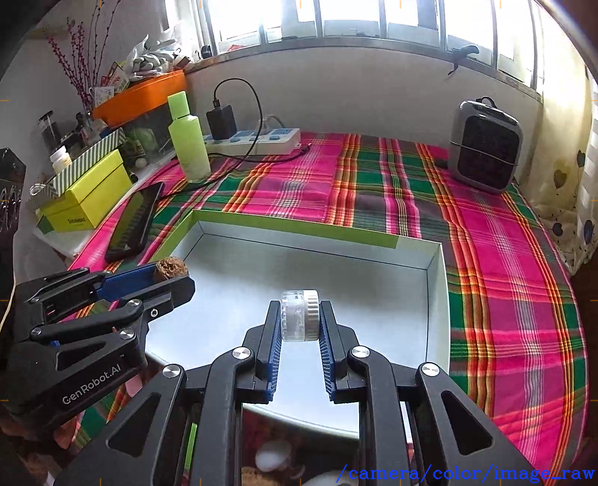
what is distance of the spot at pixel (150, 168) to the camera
The depth is 45.2 centimeters.
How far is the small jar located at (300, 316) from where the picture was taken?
The camera is 10.8 centimeters from the small jar located at (300, 316).
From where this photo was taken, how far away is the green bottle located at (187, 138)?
I'd say 28.8 centimeters.
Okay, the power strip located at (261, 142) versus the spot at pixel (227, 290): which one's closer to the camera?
It looks like the spot at pixel (227, 290) is nearer.
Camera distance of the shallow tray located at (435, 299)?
About 14.7 centimeters.
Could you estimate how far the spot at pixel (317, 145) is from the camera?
38.4 centimeters from the camera.
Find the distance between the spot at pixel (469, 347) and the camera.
It's 12.9 centimeters away.
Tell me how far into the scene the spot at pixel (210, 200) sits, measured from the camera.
29.1 centimeters or so.
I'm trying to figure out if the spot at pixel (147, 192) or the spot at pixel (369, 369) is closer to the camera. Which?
The spot at pixel (369, 369) is closer.
